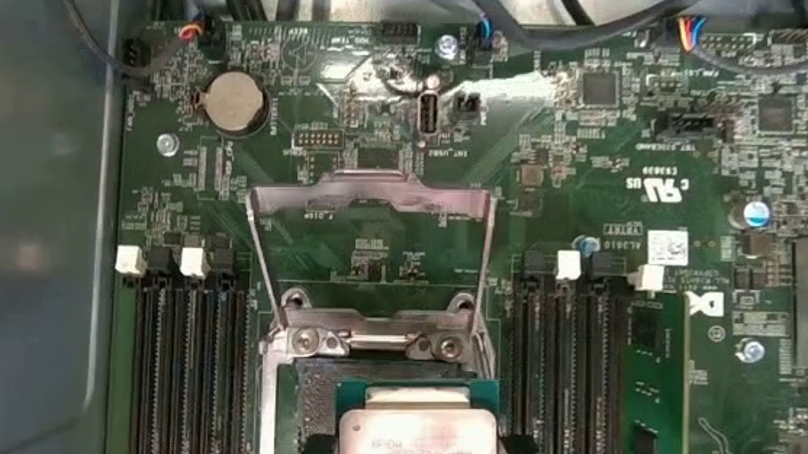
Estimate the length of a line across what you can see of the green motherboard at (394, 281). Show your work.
Real span ≈ 21.4 cm
Edge pixels: (124, 267), (795, 302)
Span in pixels = √((795 − 124)² + (302 − 267)²) = 672 px
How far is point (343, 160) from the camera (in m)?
0.194
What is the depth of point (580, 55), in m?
0.194
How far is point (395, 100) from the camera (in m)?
0.195
